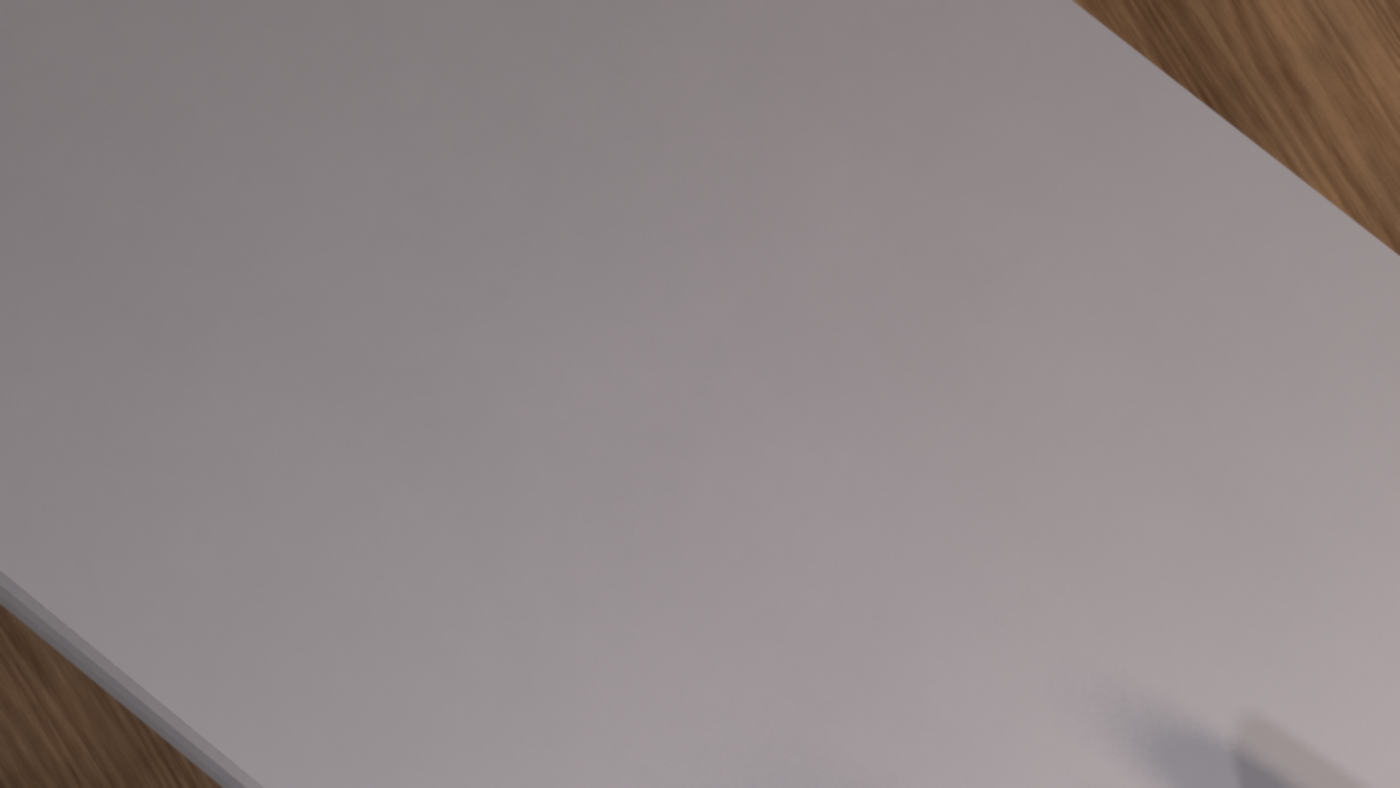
A string stretched from point 394,571 to point 124,700 would measure 52.4 cm.
Between point 394,571 and point 124,700, the more distant from the lens is point 124,700.
From the viewpoint of this photo, point 179,750 is 147.1 cm away.
From the lens, point 1336,15 is about 151.7 cm away.
Along the camera's viewing axis, point 655,256 is 97.6 cm out.
Point 315,769 sits 95.8 cm from the camera.
Point 1068,406 has a depth from the camera of 97.0 cm.
